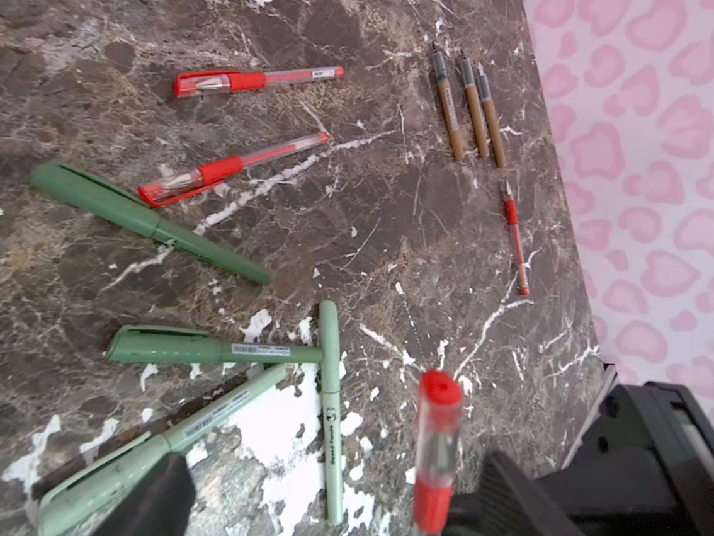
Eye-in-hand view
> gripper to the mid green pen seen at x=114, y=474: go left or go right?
Left.
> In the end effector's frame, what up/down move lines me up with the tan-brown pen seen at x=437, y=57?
Up 4.3 centimetres.
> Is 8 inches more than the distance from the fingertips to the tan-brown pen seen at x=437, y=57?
No.
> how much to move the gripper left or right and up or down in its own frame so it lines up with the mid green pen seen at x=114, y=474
Left 9.9 centimetres, then down 9.4 centimetres.
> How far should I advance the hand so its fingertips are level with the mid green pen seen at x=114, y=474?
6.9 centimetres.
